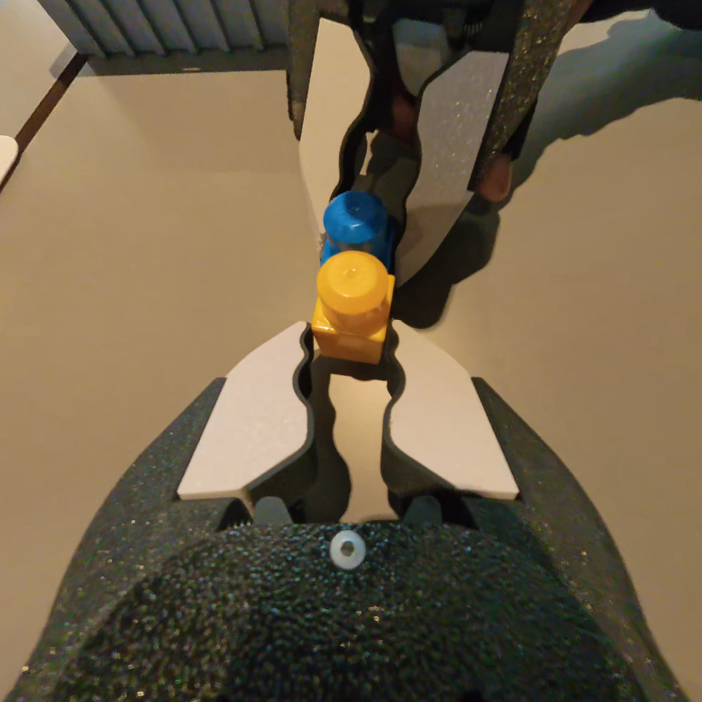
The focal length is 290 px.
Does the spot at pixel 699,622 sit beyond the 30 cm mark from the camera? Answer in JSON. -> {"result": false}
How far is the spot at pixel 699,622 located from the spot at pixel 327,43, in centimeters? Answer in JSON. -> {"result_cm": 26}
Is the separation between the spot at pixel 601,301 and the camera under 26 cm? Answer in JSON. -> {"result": true}
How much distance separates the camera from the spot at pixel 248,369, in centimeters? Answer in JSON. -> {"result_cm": 9}
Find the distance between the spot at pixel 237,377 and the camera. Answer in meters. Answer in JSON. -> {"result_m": 0.09}
